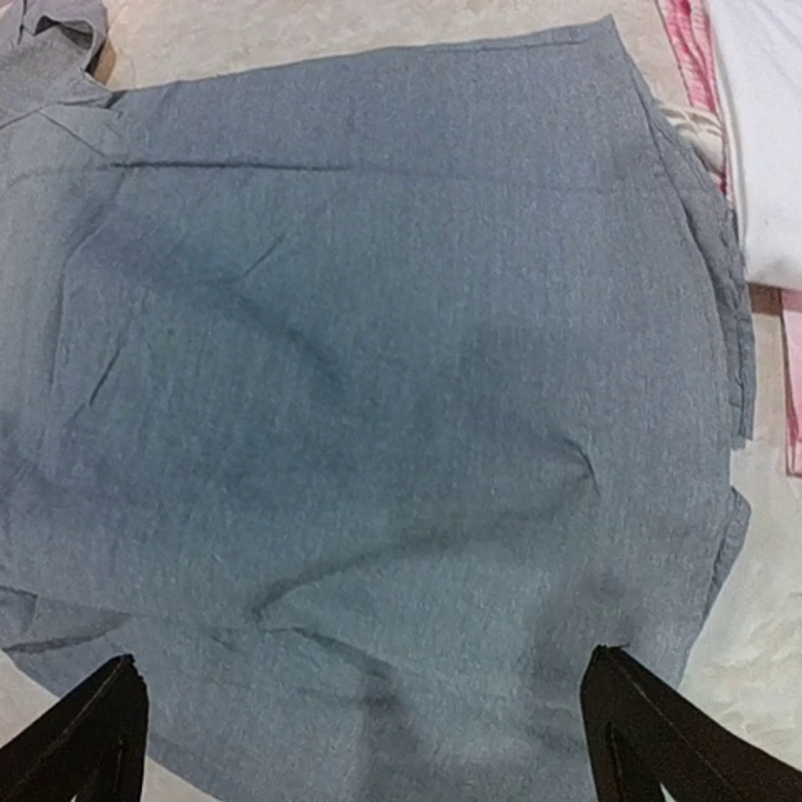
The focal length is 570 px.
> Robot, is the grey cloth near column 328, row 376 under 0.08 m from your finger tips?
No.
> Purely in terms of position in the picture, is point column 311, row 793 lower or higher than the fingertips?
Lower.
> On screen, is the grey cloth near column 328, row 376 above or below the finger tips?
Above.
